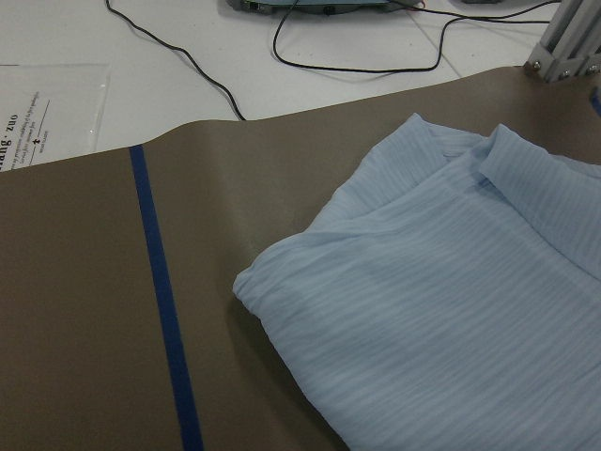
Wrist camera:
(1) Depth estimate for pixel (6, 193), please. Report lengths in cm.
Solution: 31 centimeters
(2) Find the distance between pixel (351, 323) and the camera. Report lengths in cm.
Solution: 27 centimeters
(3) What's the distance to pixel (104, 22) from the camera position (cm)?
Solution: 60 centimeters
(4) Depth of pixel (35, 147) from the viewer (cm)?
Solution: 46 centimeters
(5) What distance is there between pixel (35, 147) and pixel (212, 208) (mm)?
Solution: 277 millimeters
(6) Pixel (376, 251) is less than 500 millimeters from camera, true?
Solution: yes
